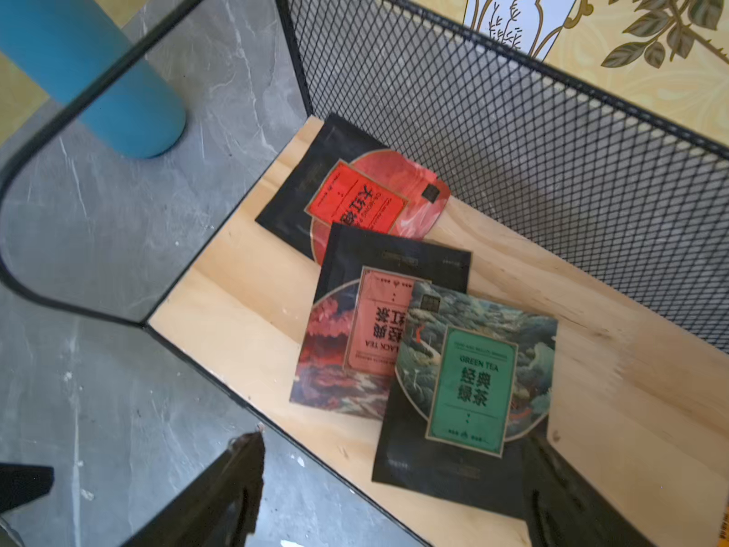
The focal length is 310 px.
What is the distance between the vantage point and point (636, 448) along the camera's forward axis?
0.14 metres

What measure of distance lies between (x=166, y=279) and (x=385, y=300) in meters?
0.30

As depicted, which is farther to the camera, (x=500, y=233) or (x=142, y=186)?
(x=142, y=186)

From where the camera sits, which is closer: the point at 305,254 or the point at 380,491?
the point at 380,491

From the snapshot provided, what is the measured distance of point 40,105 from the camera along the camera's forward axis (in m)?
0.43

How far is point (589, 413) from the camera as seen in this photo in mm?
145

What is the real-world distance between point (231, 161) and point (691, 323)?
0.44m

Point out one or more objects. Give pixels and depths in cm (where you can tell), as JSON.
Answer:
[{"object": "green-label tea bag", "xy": [470, 379], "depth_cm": 14.7}, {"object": "shelf", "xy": [554, 190]}, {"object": "red-label tea bag", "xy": [354, 203], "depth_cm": 17.8}, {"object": "pink-label tea bag", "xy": [361, 331], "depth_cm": 15.8}]

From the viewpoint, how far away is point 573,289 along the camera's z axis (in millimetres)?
161

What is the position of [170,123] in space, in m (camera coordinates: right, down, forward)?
(-0.230, -0.167, 0.386)

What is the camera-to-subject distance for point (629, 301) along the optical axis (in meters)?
0.16

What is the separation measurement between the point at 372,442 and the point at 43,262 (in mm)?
436

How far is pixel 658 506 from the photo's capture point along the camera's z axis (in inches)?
5.21

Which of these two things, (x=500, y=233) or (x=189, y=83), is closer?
(x=500, y=233)

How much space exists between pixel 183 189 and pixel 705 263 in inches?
18.08

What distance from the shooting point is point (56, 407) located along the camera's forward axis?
331mm

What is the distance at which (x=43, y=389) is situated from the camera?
1.103 ft

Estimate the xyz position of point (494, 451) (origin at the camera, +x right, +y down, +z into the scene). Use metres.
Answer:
(0.062, 0.079, 0.142)
